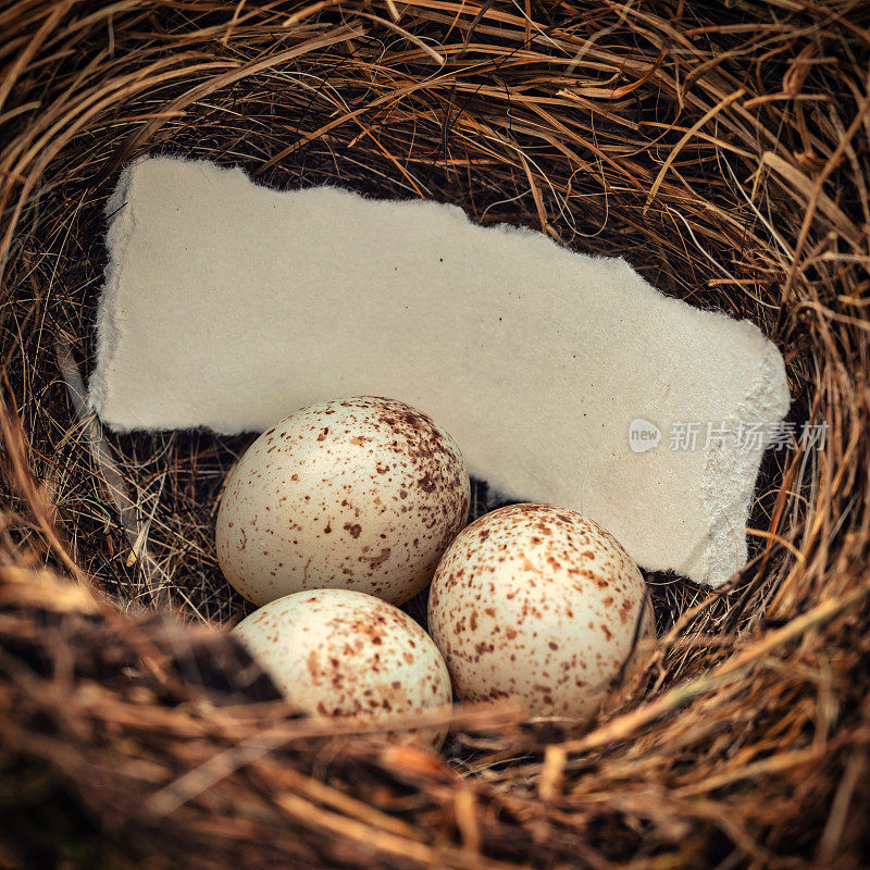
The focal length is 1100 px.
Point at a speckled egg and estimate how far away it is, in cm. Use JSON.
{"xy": [344, 502], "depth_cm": 7.5}
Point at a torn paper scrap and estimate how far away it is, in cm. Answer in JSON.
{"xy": [438, 348], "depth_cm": 8.5}
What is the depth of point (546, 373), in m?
0.084
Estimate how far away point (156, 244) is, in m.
0.082
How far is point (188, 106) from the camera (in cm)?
7.8
